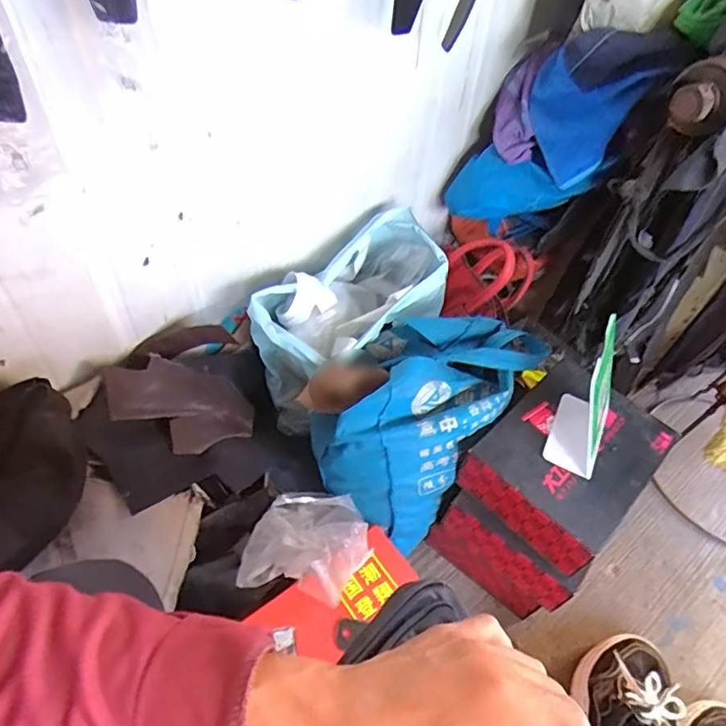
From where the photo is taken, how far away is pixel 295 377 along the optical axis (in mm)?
756

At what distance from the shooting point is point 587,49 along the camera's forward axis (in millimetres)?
593

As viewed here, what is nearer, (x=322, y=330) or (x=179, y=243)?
(x=179, y=243)

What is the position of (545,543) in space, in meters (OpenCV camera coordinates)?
(0.205, 0.202, 0.595)

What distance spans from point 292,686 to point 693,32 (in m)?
0.68

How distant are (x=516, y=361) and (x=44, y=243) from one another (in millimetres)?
502

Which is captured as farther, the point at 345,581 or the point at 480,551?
the point at 480,551

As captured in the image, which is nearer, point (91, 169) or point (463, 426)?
point (91, 169)

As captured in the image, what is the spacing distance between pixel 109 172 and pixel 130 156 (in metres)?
0.02

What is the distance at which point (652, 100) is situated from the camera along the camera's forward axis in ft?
1.94

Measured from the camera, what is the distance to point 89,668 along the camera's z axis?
253 mm

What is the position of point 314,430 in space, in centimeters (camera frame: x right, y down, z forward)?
(-6.2, 8.7, 68.4)

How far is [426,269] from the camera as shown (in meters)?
0.71

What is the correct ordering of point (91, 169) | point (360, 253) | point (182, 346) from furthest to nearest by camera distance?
point (360, 253) → point (182, 346) → point (91, 169)

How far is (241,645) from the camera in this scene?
26.0cm

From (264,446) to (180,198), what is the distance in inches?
12.37

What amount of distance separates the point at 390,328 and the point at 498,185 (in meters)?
0.26

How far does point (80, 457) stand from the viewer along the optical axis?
54.0 centimetres

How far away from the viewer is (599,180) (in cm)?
67.9

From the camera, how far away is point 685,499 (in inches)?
32.89

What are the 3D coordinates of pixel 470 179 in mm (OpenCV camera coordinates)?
(158, -269, 779)

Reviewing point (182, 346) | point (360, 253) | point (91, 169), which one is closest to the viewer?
point (91, 169)

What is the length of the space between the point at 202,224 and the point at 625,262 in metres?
0.54
